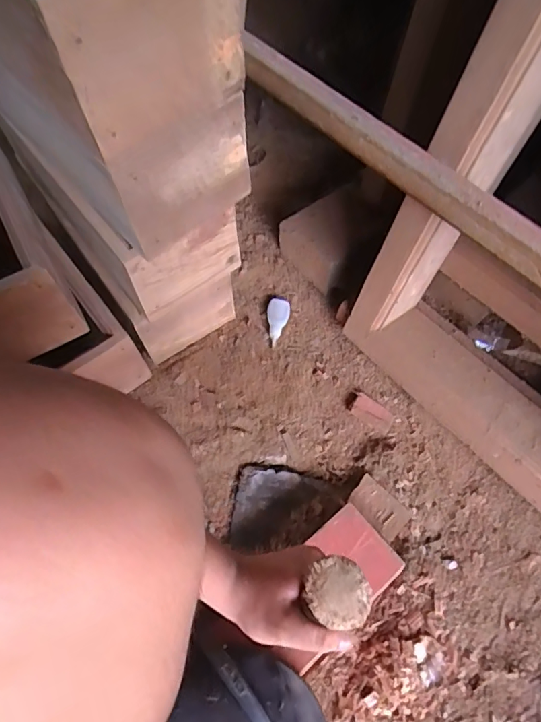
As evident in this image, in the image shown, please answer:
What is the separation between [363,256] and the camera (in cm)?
69.3

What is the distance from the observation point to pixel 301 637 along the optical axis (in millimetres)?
361

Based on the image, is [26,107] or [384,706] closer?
[26,107]

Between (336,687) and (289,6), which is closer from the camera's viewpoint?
(336,687)

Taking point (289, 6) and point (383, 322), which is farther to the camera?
point (289, 6)

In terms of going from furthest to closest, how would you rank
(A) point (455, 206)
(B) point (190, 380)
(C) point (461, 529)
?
(B) point (190, 380) > (C) point (461, 529) > (A) point (455, 206)

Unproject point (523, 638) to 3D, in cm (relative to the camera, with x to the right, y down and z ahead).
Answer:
(29.8, 32.7, 55.3)

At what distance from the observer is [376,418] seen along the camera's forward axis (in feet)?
2.217

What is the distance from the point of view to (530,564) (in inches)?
23.20

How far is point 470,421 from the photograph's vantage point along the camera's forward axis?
0.604m

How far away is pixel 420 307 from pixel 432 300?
0.137 ft

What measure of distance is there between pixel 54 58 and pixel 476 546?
66.6 cm

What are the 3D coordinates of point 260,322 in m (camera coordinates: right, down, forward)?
(-0.017, -0.061, 0.752)

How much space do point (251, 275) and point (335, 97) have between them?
330 millimetres

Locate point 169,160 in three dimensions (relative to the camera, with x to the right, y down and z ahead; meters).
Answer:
(-0.090, -0.179, 0.419)

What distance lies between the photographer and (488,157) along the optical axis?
0.461m

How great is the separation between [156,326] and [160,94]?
12.34 inches

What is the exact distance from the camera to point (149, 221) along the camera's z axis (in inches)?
17.95

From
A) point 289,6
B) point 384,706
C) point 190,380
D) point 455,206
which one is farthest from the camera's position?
point 289,6

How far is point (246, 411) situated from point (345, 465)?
0.160 metres

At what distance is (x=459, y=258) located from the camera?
2.108 ft

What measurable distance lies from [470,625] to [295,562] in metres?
0.312

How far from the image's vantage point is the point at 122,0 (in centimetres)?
30.1
